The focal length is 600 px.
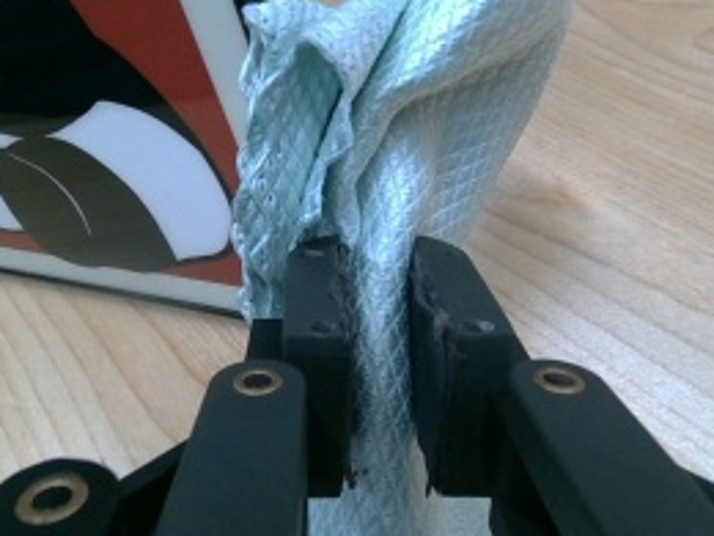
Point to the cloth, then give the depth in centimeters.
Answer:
(429,75), 8.8 centimeters

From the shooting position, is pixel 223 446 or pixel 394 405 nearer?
pixel 223 446

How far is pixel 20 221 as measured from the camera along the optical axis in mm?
157

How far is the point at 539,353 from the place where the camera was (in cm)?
13.2

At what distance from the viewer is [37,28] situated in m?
0.103

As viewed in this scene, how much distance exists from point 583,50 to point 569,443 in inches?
5.12

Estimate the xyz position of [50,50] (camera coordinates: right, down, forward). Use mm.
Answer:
(-57, -40, 106)

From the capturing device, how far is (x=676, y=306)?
0.128 metres

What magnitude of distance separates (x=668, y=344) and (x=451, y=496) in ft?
0.229

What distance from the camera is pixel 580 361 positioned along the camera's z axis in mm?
129

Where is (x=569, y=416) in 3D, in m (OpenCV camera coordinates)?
(0.023, 0.016, 0.066)

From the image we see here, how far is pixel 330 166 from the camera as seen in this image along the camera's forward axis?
0.092 meters

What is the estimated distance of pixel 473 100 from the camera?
104mm

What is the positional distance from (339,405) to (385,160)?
0.134 feet

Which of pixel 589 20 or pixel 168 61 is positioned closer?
pixel 168 61

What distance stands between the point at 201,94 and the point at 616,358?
3.84 inches

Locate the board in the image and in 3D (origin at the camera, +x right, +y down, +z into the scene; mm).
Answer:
[17,100], at (-71, -35, 120)

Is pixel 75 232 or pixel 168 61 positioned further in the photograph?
pixel 75 232

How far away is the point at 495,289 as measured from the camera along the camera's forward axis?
14.1 centimetres
